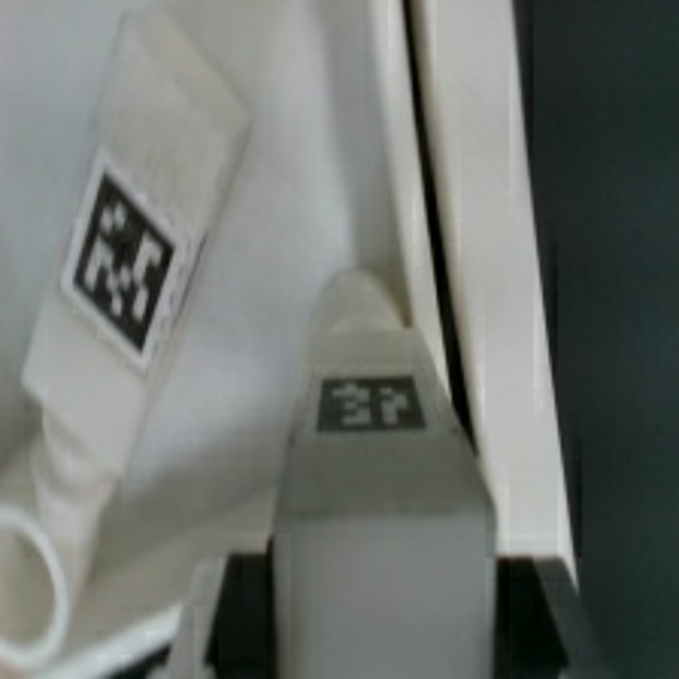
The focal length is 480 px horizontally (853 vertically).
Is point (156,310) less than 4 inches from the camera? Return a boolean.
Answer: false
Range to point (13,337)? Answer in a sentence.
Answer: The z-distance from the camera to point (13,337) is 15.9 centimeters.
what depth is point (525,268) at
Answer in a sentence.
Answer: The range from the camera to point (525,268) is 12.8 centimeters.
